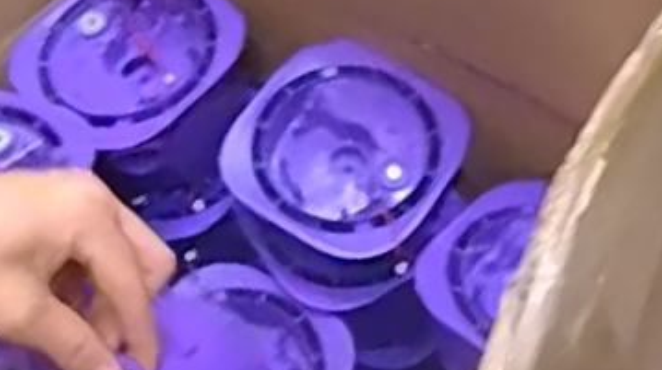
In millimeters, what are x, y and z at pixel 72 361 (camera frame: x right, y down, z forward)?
(-103, 71, 433)

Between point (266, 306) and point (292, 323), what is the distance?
0.071ft

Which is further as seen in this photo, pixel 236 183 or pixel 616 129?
pixel 236 183

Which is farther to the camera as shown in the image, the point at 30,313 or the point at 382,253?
the point at 382,253

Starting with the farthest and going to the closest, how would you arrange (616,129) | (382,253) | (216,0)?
(216,0)
(382,253)
(616,129)

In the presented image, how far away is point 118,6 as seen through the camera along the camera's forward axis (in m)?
0.731

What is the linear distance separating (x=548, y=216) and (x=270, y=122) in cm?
38.2

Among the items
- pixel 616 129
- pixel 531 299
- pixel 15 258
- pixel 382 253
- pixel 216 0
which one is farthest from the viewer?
pixel 216 0

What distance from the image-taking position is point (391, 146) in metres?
0.692

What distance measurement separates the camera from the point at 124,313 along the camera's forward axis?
0.444 metres

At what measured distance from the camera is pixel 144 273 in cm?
44.5

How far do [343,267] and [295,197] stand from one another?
58 mm

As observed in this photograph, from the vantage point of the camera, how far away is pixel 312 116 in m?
0.708

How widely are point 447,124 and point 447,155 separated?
0.082ft

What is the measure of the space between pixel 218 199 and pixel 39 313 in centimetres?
33.5

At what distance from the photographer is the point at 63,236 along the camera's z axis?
1.378ft

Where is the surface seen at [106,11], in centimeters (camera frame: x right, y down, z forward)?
(-15.3, -11.8, 72.9)

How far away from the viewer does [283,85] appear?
2.317 feet

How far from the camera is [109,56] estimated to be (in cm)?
72.7

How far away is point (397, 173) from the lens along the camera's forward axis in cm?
67.3

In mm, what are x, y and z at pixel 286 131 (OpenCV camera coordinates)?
(-29, -36, 710)

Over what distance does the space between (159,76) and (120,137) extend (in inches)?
2.37
